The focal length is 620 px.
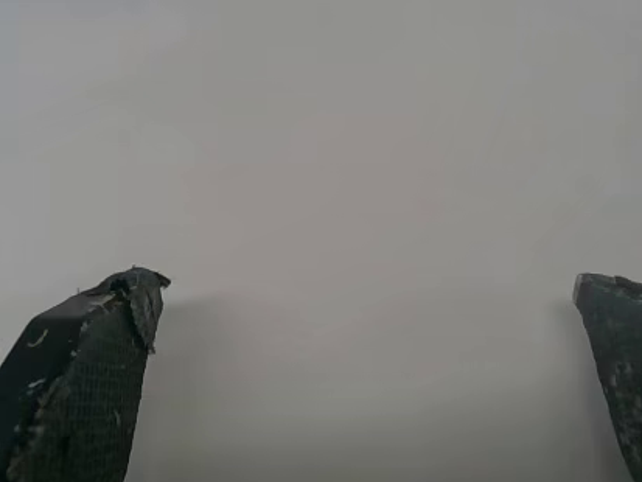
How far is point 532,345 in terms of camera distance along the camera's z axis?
11.2 centimetres

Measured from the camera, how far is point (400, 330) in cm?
11.6

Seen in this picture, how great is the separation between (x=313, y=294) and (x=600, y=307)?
0.053 metres

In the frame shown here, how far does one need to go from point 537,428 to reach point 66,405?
0.073m

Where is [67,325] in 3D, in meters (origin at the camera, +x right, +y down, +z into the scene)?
(-0.031, 0.010, 0.074)

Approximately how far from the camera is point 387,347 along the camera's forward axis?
0.375 ft

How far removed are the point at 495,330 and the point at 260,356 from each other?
4.4 cm

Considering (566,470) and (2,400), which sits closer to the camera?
(2,400)

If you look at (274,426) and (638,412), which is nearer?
(638,412)

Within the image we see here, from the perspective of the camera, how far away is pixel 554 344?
112mm

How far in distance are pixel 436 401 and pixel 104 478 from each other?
0.184ft

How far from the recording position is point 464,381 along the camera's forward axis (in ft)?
0.357

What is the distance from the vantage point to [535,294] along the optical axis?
0.119 meters

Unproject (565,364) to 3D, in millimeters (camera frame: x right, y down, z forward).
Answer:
(43, 22, 109)

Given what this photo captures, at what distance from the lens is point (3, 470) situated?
5.7 cm

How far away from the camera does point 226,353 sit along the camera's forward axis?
11.3cm

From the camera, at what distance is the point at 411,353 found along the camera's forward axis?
113mm

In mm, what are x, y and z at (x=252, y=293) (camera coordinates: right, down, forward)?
(-14, 10, 123)

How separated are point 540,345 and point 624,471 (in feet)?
0.082

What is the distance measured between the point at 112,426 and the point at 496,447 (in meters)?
0.060
